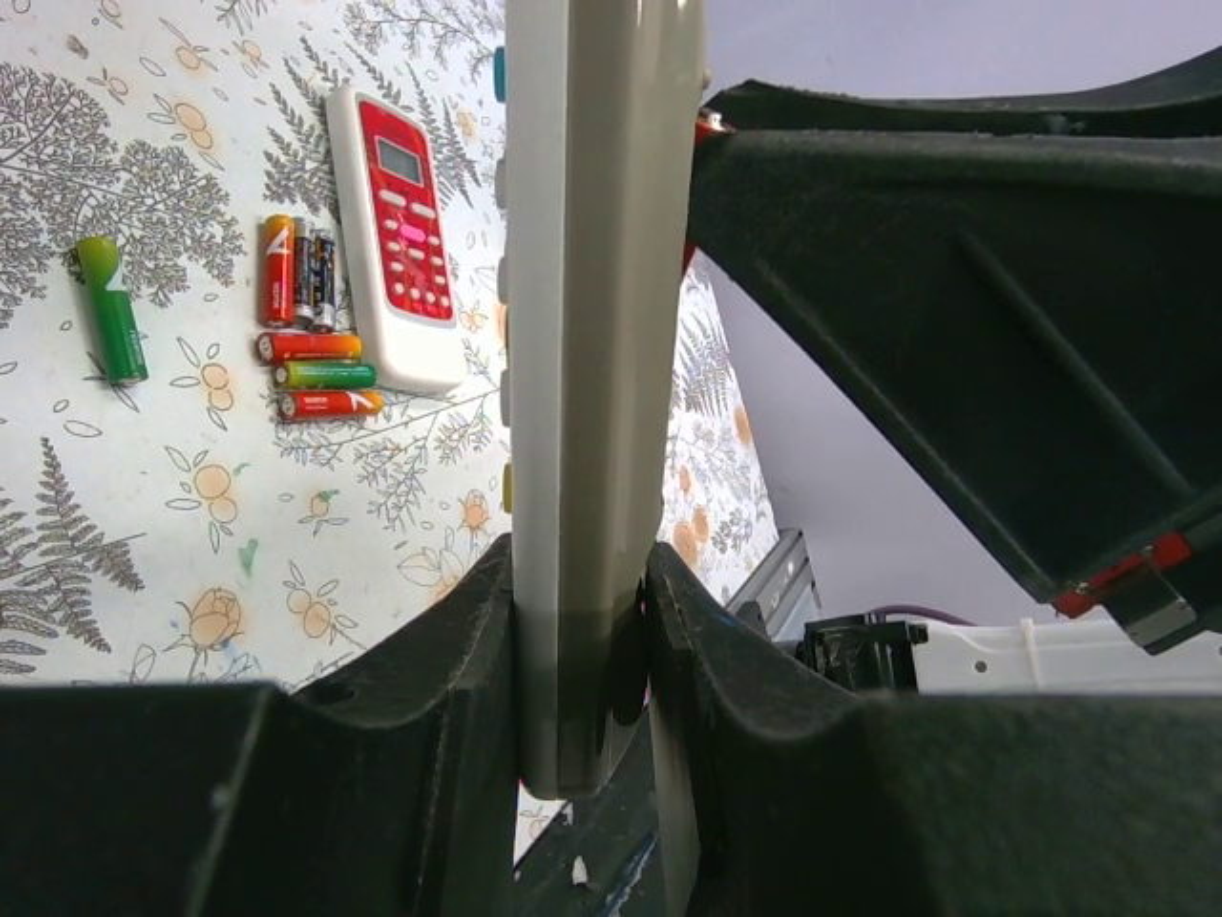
Report the longest visible dimension of the red-and-white remote.
=> approximately 5.2 inches
If you measured straight from the red battery near (287, 344) to the red-and-white remote near (405, 306) with a ruler, what would you get?
=> approximately 2.5 inches
From the camera, how far is the orange-red battery near (277, 228)?
=> approximately 10.9 inches
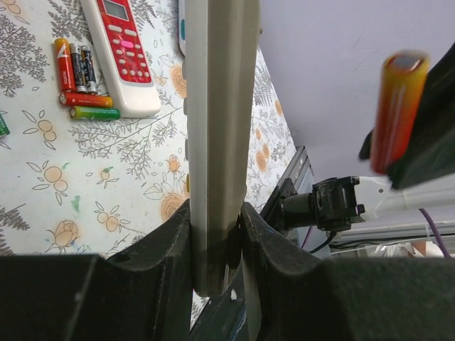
If you measured straight from the red battery near (60, 44) to the red-and-white remote near (114, 31) with a ruler, what would you get?
=> approximately 2.3 inches
From the camera, how far is the red-and-white remote?
=> approximately 10.2 inches
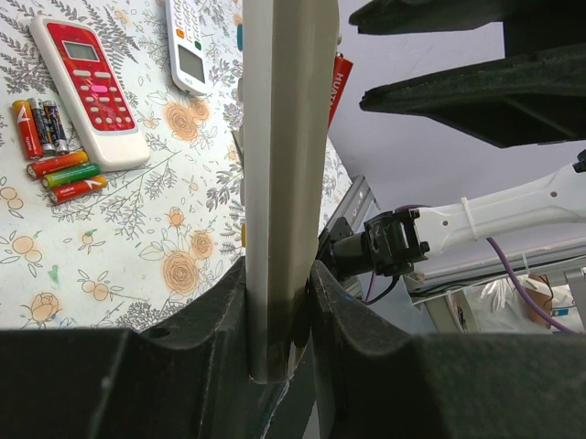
If you measured straight from the remote control near (71, 50) to the orange-red battery near (25, 121) with a ruler, what would you get?
=> approximately 3.2 inches
From the camera, how far is the orange-red battery near (25, 121)?
=> approximately 10.0 inches
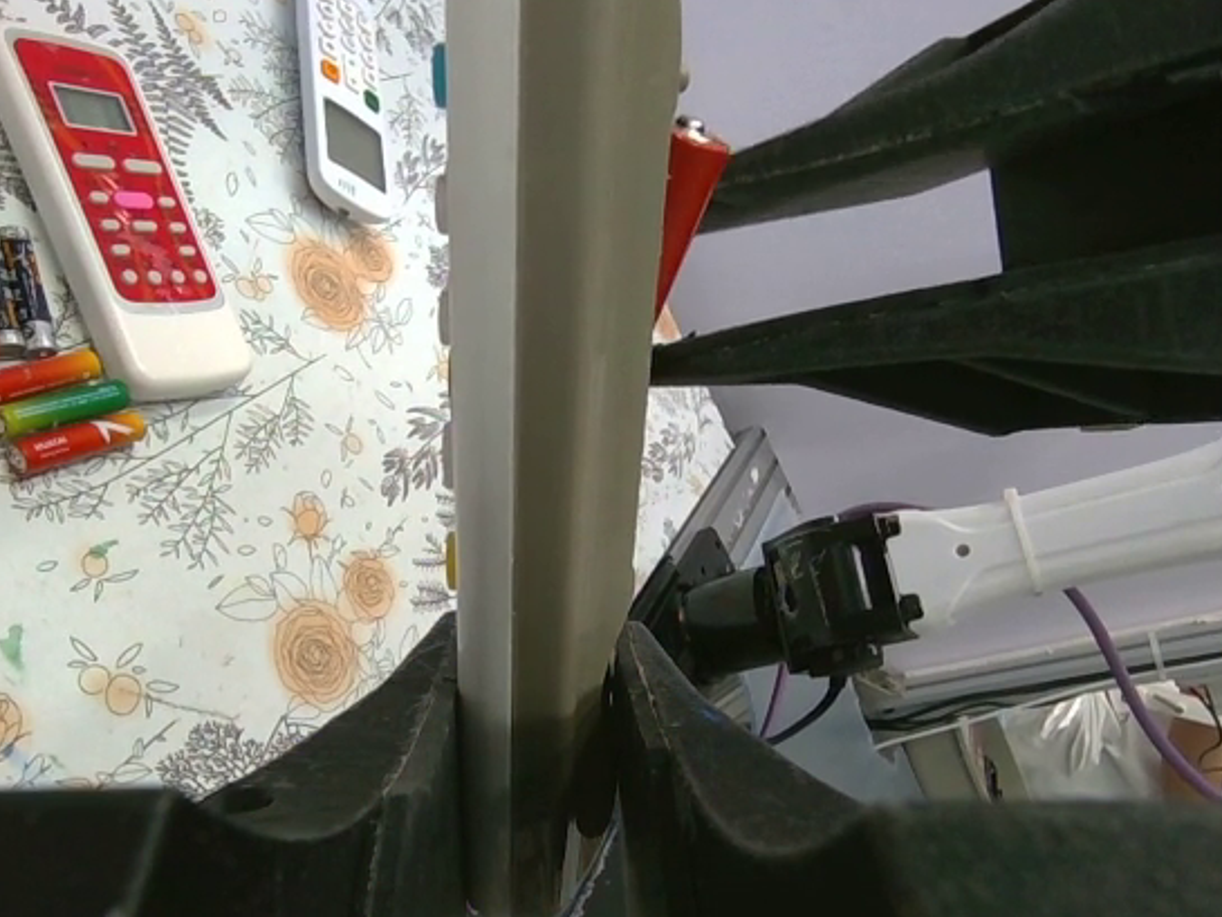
From the camera, how far is the remote control near (117, 220)?
=> approximately 11.8 inches
